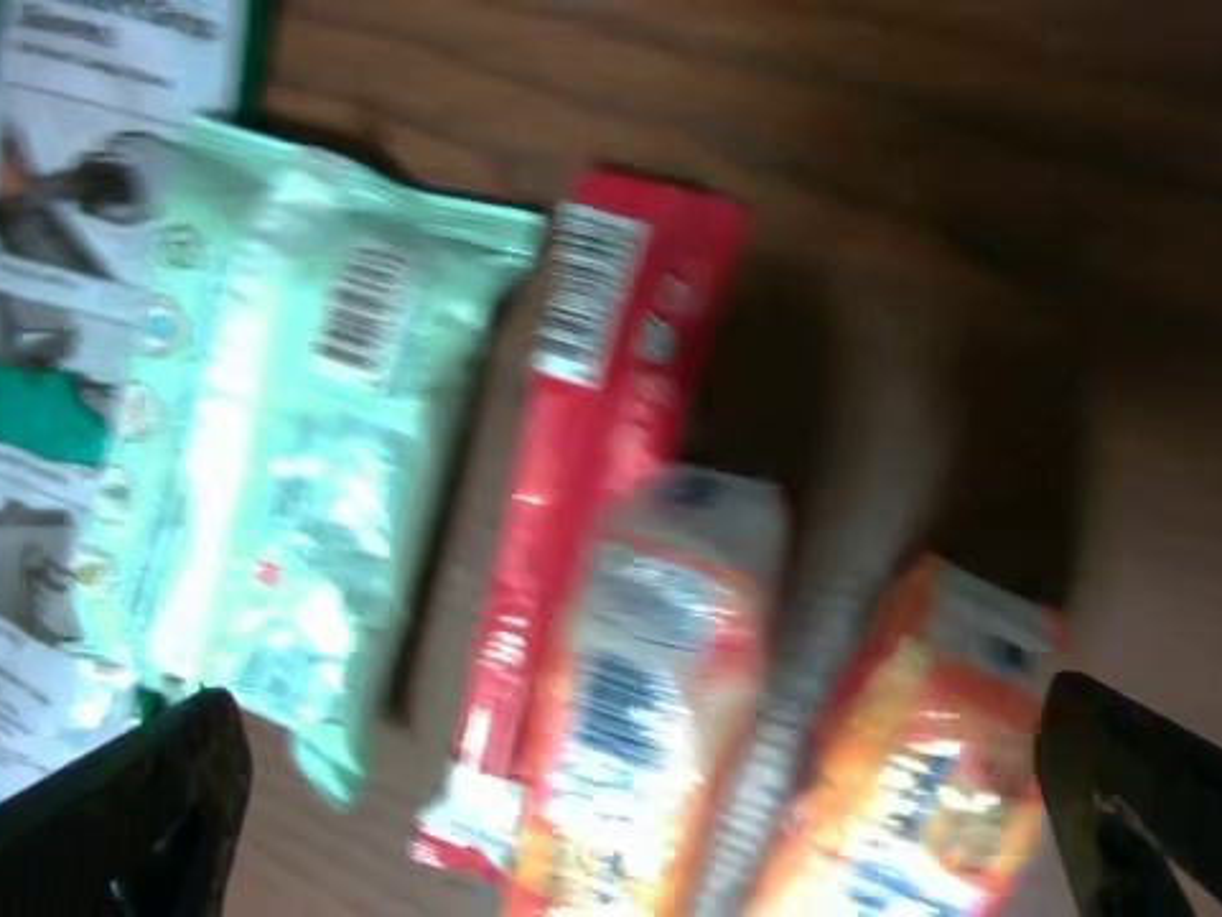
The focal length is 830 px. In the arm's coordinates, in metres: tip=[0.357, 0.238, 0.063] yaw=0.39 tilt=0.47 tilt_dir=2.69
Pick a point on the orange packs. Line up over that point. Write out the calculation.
Orange packs: pixel (647, 689)
Spot straight below the gripper: (673, 696)
Gap right in the picture ≈ -0.003 m
Gap up in the picture ≈ 0.000 m
Picture right, in the arm's axes = (cos(yaw), sin(yaw)) = (cos(0.39), sin(0.39)) = (0.925, 0.380)
Picture up, in the arm's axes = (-sin(yaw), cos(yaw)) = (-0.380, 0.925)
Move = gap right × picture right + gap up × picture up = -0.003 × (0.925, 0.380) + 0.000 × (-0.380, 0.925) = (-0.003, -0.001) m
New position = tip + move = (0.357, 0.238) + (-0.003, -0.001) = (0.354, 0.237) m
Distance to move = √((-0.003)² + (-0.001)²) = 0.003 m
Already lined up (within 0.02 m)? 0.003 < 0.02, so yes
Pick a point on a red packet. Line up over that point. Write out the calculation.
Red packet: pixel (581, 459)
Spot straight below the gripper: (673, 696)
Gap right in the picture ≈ -0.029 m
Gap up in the picture ≈ 0.028 m
Picture right, in the arm's axes = (cos(yaw), sin(yaw)) = (cos(0.39), sin(0.39)) = (0.925, 0.380)
Picture up, in the arm's axes = (-sin(yaw), cos(yaw)) = (-0.380, 0.925)
Move = gap right × picture right + gap up × picture up = -0.029 × (0.925, 0.380) + 0.028 × (-0.380, 0.925) = (-0.037, 0.015) m
New position = tip + move = (0.357, 0.238) + (-0.037, 0.015) = (0.320, 0.253) m
Distance to move = √((-0.037)² + 0.015²) = 0.040 m
Already lined up (within 0.02 m)? 0.040 ≥ 0.02, so no
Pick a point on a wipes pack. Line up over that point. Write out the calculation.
Wipes pack: pixel (304, 436)
Spot straight below the gripper: (673, 696)
Gap right in the picture ≈ -0.084 m
Gap up in the picture ≈ 0.032 m
Picture right, in the arm's axes = (cos(yaw), sin(yaw)) = (cos(0.39), sin(0.39)) = (0.925, 0.380)
Picture up, in the arm's axes = (-sin(yaw), cos(yaw)) = (-0.380, 0.925)
Move = gap right × picture right + gap up × picture up = -0.084 × (0.925, 0.380) + 0.032 × (-0.380, 0.925) = (-0.090, -0.002) m
New position = tip + move = (0.357, 0.238) + (-0.090, -0.002) = (0.267, 0.236) m
Distance to move = √((-0.090)² + (-0.002)²) = 0.090 m
Already lined up (within 0.02 m)? 0.090 ≥ 0.02, so no
